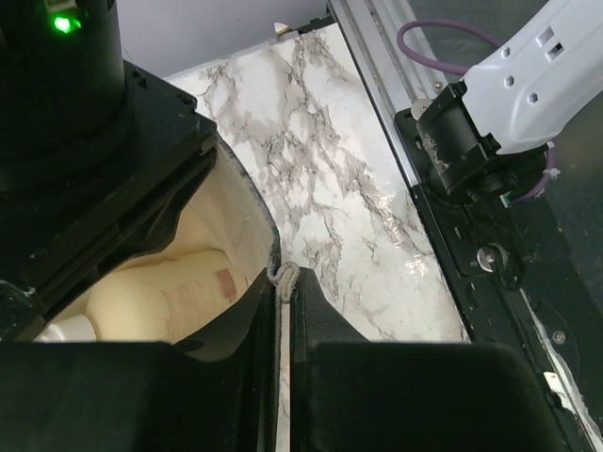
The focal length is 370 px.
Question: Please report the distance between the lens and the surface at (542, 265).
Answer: It's roughly 373mm from the lens.

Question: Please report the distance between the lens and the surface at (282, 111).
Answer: It's roughly 452mm from the lens.

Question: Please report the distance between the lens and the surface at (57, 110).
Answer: It's roughly 81mm from the lens.

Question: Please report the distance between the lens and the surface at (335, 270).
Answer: It's roughly 398mm from the lens.

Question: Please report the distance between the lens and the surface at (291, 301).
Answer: It's roughly 106mm from the lens.

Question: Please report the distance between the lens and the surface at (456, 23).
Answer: It's roughly 443mm from the lens.

